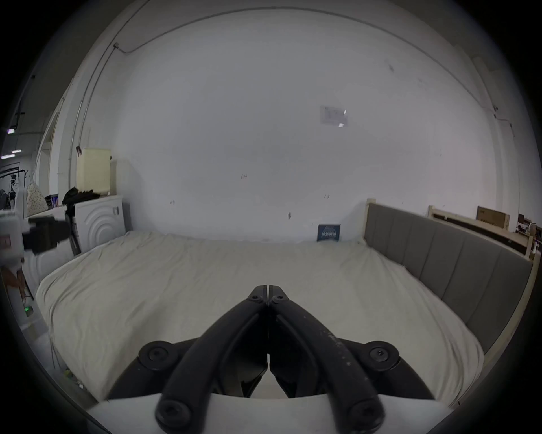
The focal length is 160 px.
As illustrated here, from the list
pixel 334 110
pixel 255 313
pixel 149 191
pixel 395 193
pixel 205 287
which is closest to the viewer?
pixel 255 313

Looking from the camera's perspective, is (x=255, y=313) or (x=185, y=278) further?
(x=185, y=278)

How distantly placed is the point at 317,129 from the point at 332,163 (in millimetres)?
280

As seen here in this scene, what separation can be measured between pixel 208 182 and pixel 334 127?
1.04m

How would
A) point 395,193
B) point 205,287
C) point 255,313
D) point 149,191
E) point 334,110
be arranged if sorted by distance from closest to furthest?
point 255,313
point 205,287
point 334,110
point 395,193
point 149,191

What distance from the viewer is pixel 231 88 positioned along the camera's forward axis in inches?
38.61

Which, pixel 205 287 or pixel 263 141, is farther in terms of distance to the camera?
pixel 263 141

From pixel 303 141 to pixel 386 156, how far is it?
2.365 ft

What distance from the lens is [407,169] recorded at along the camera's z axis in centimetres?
103.0

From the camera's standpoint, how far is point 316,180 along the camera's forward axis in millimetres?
1106

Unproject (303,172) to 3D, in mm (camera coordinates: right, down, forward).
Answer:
(230, -323, 1100)

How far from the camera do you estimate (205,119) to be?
1.04 meters

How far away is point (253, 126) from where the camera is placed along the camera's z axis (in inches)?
41.21

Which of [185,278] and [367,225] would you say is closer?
[185,278]

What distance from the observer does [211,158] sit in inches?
43.46

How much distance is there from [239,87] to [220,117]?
0.30m

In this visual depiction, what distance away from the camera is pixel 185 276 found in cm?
60.0

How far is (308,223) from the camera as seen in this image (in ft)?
3.83

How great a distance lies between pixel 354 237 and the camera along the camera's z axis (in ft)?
3.80

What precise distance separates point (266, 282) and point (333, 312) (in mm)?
284

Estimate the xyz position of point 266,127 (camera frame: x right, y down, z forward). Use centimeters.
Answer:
(-3.4, -64.9, 104.7)

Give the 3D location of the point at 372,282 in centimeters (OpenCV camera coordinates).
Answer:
(42.6, 27.3, 55.0)

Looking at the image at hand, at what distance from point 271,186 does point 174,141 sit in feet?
2.98
